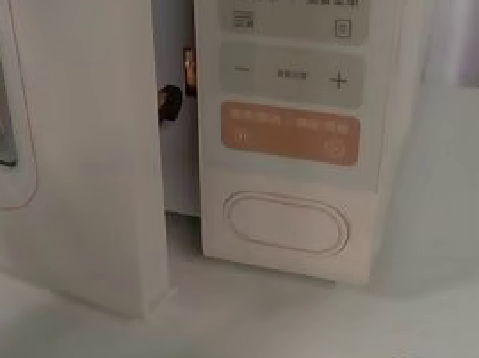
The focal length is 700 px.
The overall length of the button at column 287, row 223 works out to 2 inches.
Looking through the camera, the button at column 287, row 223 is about 12 inches away.
